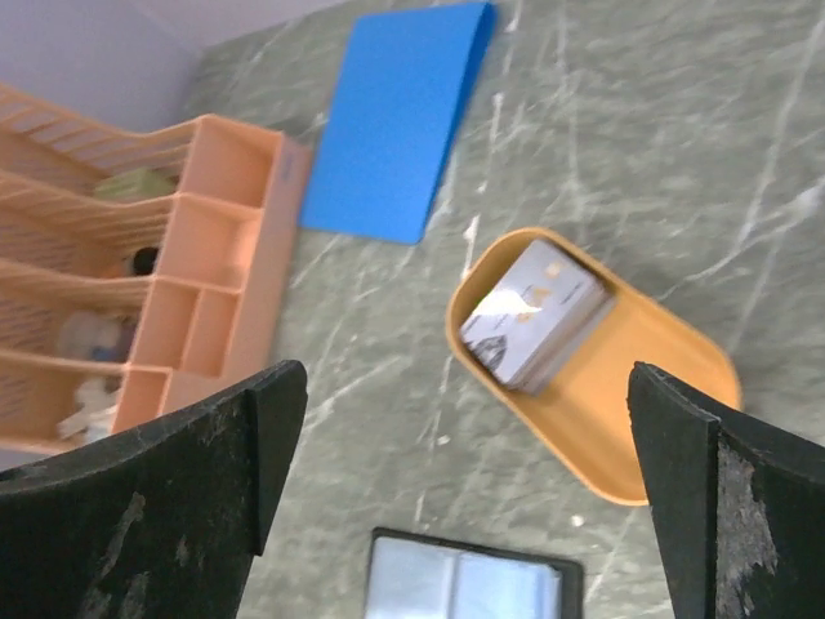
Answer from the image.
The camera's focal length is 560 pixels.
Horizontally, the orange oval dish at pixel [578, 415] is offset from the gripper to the right.
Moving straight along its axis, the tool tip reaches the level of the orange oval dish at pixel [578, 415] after 3.8 in.
